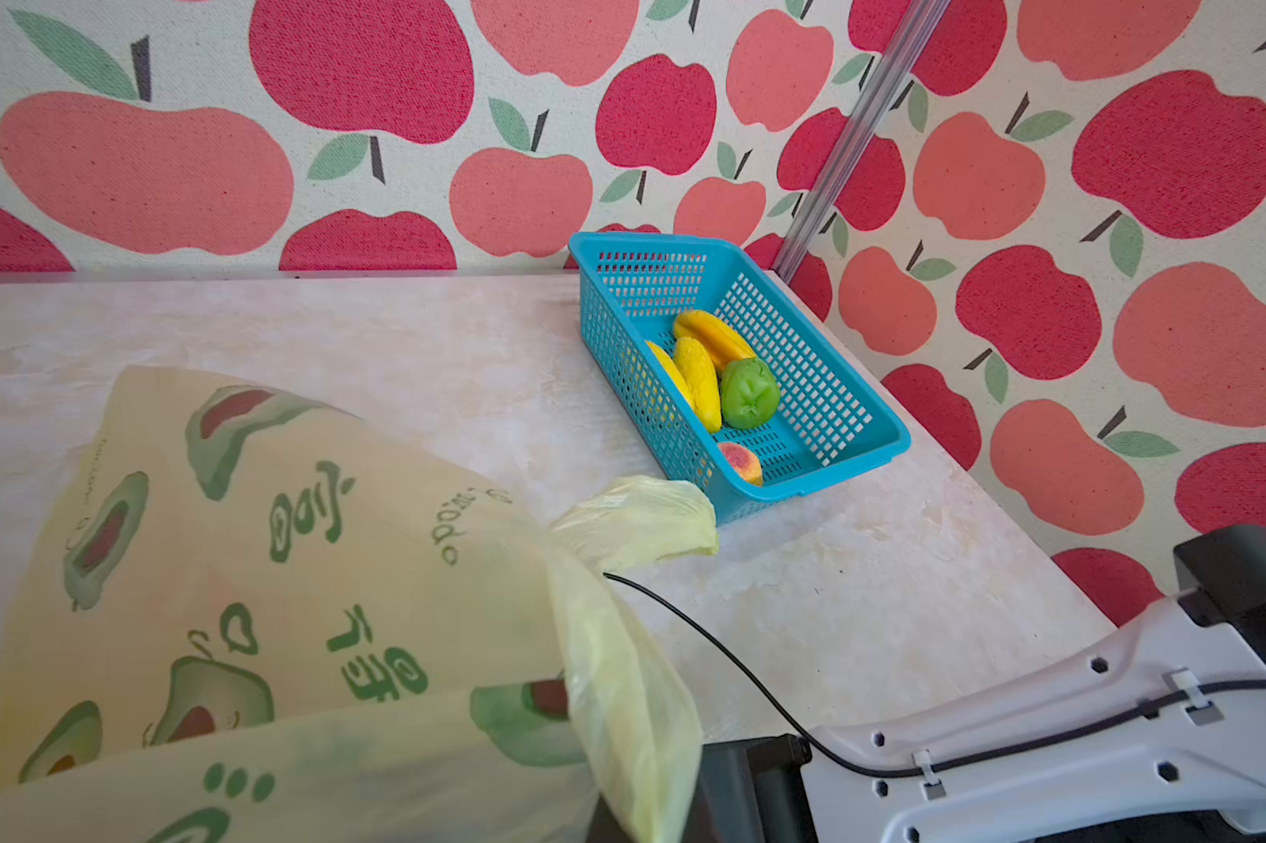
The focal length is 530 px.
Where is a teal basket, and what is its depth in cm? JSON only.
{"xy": [835, 431], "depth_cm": 60.5}
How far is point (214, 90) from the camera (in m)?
0.440
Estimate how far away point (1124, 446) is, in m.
0.656
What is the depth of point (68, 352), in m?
0.398
